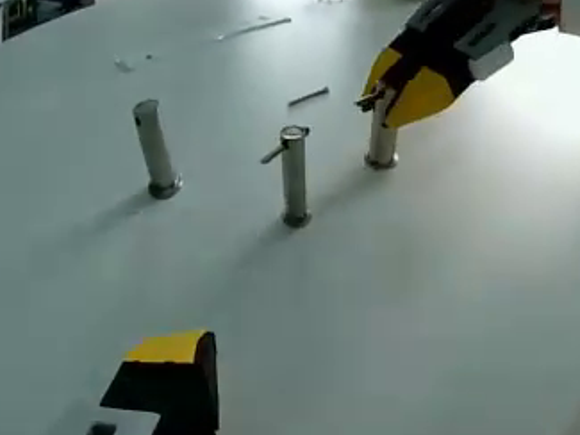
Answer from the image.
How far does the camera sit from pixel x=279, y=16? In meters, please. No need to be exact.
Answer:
About 0.59 m.
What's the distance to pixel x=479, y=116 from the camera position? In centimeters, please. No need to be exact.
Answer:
34 cm.
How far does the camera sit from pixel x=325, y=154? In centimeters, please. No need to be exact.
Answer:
Approximately 29 cm.
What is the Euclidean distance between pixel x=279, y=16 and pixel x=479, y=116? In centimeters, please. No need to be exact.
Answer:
About 42 cm.
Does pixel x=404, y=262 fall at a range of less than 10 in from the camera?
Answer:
yes
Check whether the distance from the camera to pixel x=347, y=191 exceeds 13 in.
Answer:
no
